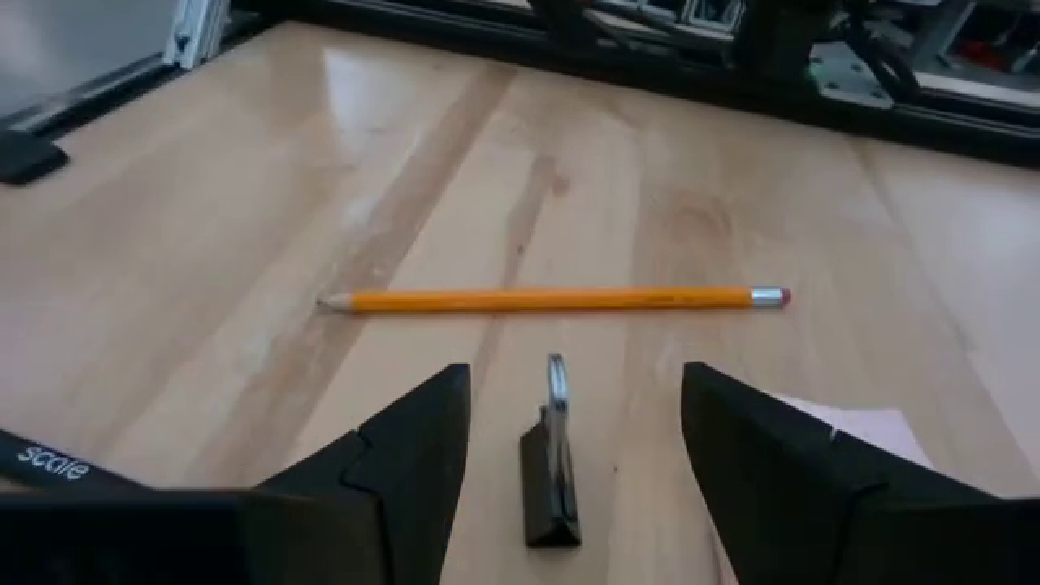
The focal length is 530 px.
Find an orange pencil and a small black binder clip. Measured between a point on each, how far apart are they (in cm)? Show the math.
Orange pencil: at (553, 299), depth ~ 20.3 cm
Small black binder clip: at (551, 463), depth ~ 14.5 cm
Difference across the image ~ 4.5 cm
Depth difference = 20.3 - 14.5 = 5.8 cm
Straight-line distance = sqrt(difference across the image**2 + depth difference**2) = sqrt(4.5**2 + 5.8**2) = 7.3 cm
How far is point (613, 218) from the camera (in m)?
0.26
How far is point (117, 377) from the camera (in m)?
0.16
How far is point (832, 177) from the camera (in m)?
0.31
